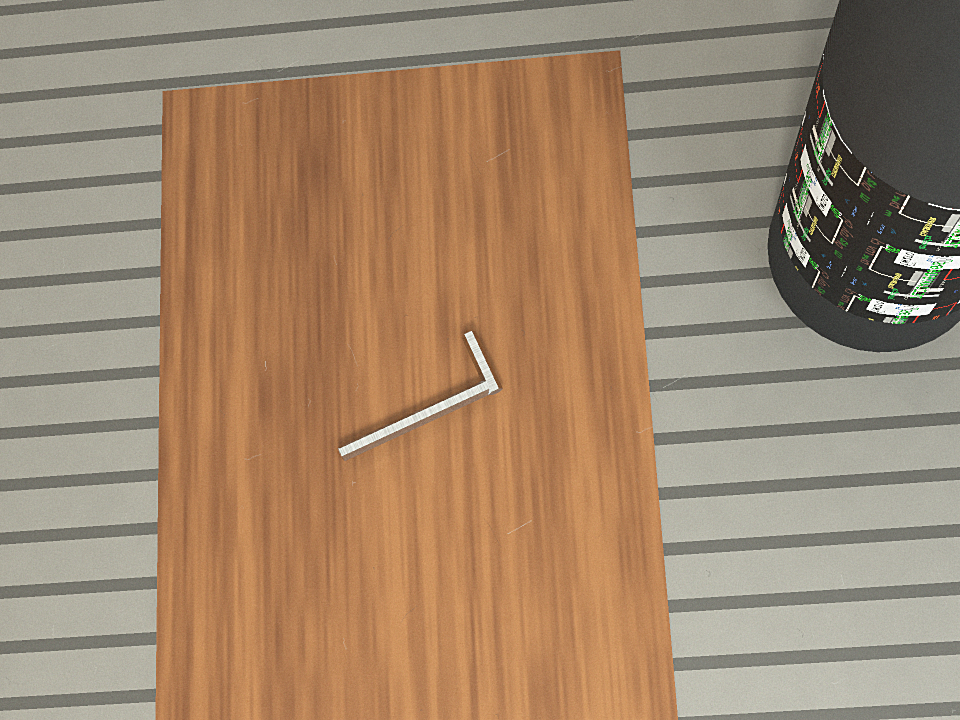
The camera is separated from pixel (x=942, y=266) by 18 inches.
The hex key at (x=436, y=408) is at a depth of 22 inches.
The depth of pixel (x=825, y=231) is 19 inches.
Of pixel (x=900, y=261) and pixel (x=582, y=651), the camera is closer to pixel (x=900, y=261).
Relative to pixel (x=893, y=147), pixel (x=115, y=70) is further back by 9 inches.
The z-distance from the camera to pixel (x=891, y=278) is 19 inches.
